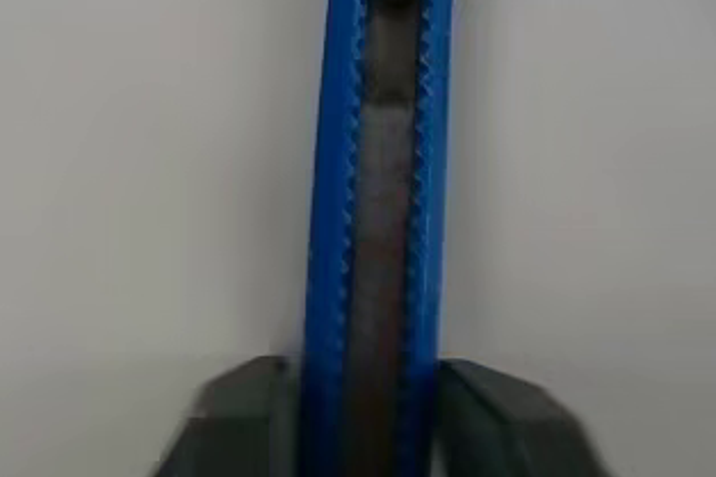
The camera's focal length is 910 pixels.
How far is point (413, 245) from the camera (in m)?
0.10
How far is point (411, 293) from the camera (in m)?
0.10
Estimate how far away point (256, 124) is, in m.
0.11
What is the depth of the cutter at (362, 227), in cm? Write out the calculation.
True size ≈ 1.4 cm
Edge pixels: (312, 224), (444, 233)
Size in the image = √((444 - 312)² + (233 - 224)²) = 132 px
Depth = focal length × true size / size in the image = 910 × 1.4 / 132 = 9.7 cm
